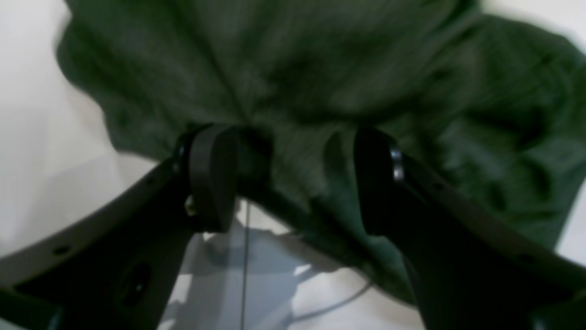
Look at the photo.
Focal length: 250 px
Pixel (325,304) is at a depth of 7.4 inches.
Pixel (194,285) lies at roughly 6.3 inches from the camera.
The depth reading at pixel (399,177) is 3.2 inches.
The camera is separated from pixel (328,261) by 7.0 inches.
